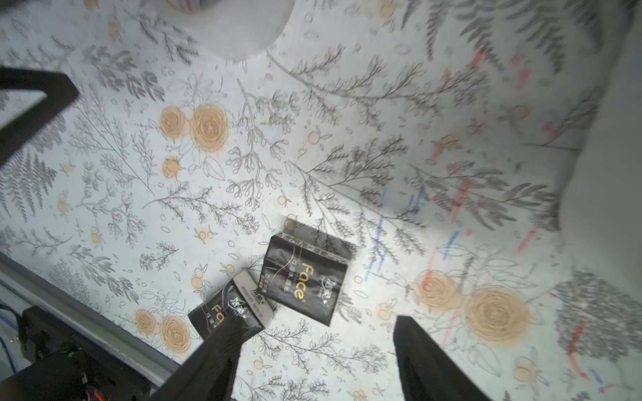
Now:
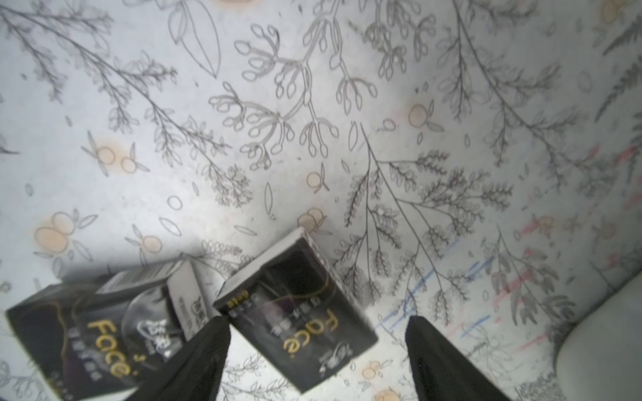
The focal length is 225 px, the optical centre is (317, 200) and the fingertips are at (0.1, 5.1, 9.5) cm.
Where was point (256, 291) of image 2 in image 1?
[265, 272]
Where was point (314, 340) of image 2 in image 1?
[308, 285]
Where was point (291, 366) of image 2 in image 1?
[308, 308]
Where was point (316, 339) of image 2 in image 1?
[308, 284]
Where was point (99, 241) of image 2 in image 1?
[211, 276]
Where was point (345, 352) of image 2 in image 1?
[331, 284]
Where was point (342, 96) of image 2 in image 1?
[274, 153]
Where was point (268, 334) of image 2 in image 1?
[283, 293]
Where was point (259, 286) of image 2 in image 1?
[265, 269]
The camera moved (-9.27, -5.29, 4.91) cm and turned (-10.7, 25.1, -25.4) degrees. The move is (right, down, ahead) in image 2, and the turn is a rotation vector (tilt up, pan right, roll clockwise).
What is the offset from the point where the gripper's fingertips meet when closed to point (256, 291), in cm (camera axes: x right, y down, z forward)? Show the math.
Match in image 1: (265, 272)
Lens distortion: small
Without the rotation = (265, 272) rotated by (10.7, -25.1, 25.4) degrees = (123, 181)
Shift in x = 123 - 256 = -133 px
Pixels from centre = 123 - 317 = -194 px
Depth = (focal length * move right - pixels from centre * move ahead) / shift = (225 * (-9.27) - (-194) * 4.91) / (-133) = (-2085.75 - (-952.54)) / (-133) = -1133.21 / (-133) = 8.5 cm
Right of the camera ≈ -2.3 cm
Down from the camera ≈ 3.3 cm
From the fingertips = (right, down, depth) - fingertips = (-2.3, 3.3, 8.5) - (0.1, 5.1, 9.5) = (-2.4, -1.8, -1.0) cm
If I closed now, would that point be between the fingertips? no
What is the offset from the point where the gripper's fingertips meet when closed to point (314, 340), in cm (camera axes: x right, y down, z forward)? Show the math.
Match in image 1: (308, 285)
Lens distortion: small
Without the rotation = (308, 285) rotated by (10.7, -25.1, 25.4) degrees = (175, 213)
Shift in x = 175 - 314 = -139 px
Pixels from centre = 175 - 317 = -142 px
Depth = (focal length * move right - pixels from centre * move ahead) / shift = (225 * (-9.27) - (-142) * 4.91) / (-139) = (-2085.75 - (-697.22)) / (-139) = -1388.53 / (-139) = 10.0 cm
Right of the camera ≈ -0.1 cm
Down from the camera ≈ 5.8 cm
From the fingertips = (right, down, depth) - fingertips = (-0.1, 5.8, 10.0) - (0.1, 5.1, 9.5) = (-0.2, 0.7, 0.5) cm
If I closed now, would that point be between the fingertips? yes
